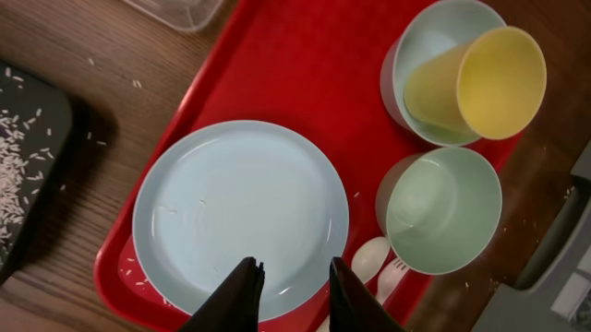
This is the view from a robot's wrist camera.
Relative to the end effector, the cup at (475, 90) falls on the right.
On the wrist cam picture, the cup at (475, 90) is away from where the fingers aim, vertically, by 21 millimetres up.
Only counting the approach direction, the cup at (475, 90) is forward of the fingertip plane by 176 millimetres.
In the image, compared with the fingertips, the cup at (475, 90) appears higher.
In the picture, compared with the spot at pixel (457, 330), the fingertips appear higher.
